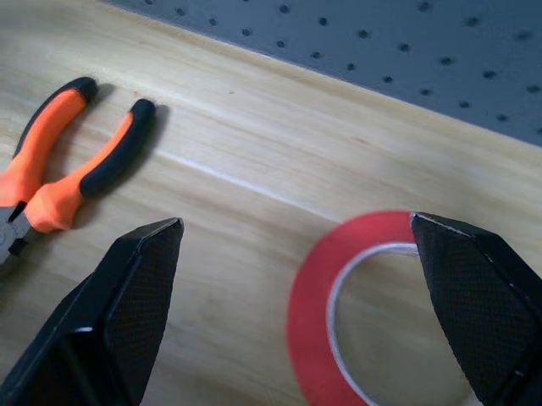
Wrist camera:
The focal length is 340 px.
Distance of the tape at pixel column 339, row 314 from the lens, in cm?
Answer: It's 15.5 cm away.
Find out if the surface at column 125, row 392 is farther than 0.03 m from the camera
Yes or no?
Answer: yes
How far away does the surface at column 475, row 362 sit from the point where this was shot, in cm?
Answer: That's 7.0 cm.
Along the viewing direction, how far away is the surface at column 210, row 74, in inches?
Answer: 8.4 in, roughly.
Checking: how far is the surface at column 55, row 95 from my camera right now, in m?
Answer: 0.187 m from the camera.
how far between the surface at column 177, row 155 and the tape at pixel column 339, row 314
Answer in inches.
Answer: 4.7 in
